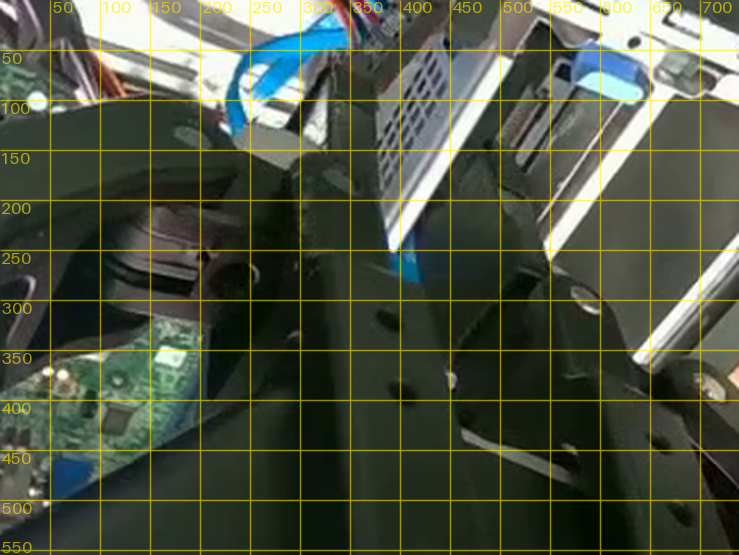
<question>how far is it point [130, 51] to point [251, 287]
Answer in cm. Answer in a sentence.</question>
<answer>I get 26.5 cm.</answer>
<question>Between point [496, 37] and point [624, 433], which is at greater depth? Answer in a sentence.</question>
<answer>Point [496, 37] is further.</answer>
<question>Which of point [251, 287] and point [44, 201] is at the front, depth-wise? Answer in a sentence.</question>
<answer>Point [44, 201] is nearer the lens.</answer>
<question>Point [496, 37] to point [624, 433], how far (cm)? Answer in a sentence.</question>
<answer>The distance is about 14.8 cm.</answer>
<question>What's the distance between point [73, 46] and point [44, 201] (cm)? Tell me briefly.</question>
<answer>roughly 20.3 cm</answer>
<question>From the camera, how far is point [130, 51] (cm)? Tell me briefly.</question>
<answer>35.5 cm.</answer>
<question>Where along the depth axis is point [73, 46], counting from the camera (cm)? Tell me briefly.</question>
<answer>Around 27.3 cm.</answer>
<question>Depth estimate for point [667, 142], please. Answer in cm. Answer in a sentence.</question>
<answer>The depth is 30.3 cm.</answer>
